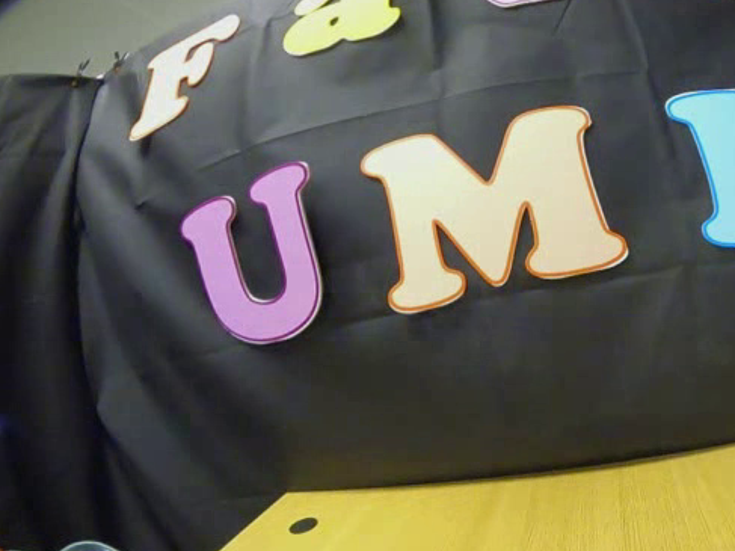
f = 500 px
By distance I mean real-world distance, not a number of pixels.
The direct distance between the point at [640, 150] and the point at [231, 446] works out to 93.2 cm.
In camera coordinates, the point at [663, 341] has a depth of 59.3 cm.
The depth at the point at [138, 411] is 101.1 cm.
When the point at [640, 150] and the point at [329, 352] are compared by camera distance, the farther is the point at [329, 352].
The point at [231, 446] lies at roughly 90.7 cm from the camera.
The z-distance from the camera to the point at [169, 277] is 95.3 cm.
